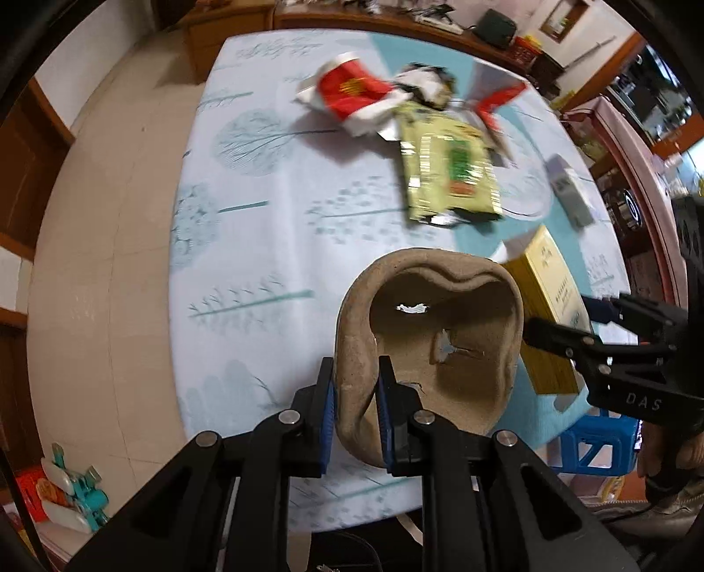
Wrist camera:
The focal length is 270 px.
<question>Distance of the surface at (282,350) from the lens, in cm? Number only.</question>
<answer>18</answer>
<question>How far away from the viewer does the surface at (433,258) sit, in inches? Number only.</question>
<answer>4</answer>
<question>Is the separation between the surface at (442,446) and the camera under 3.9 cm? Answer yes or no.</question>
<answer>no</answer>
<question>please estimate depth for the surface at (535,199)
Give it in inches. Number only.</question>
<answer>10</answer>
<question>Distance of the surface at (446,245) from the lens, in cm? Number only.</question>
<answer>22</answer>
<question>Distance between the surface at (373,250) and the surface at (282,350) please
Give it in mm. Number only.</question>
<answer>101</answer>
